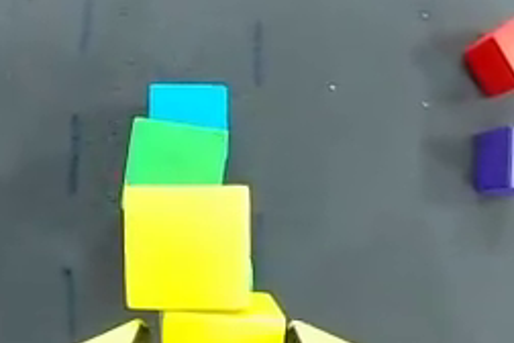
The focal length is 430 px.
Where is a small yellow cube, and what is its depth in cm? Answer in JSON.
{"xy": [184, 231], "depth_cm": 10.2}
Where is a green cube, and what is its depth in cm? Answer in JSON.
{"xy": [170, 154], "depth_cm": 13.2}
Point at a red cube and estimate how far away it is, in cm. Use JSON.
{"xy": [506, 58], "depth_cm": 17.1}
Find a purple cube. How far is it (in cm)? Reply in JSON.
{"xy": [510, 156], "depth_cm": 16.8}
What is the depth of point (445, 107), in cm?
19.9
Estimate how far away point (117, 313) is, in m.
0.18
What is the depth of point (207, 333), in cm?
10.0
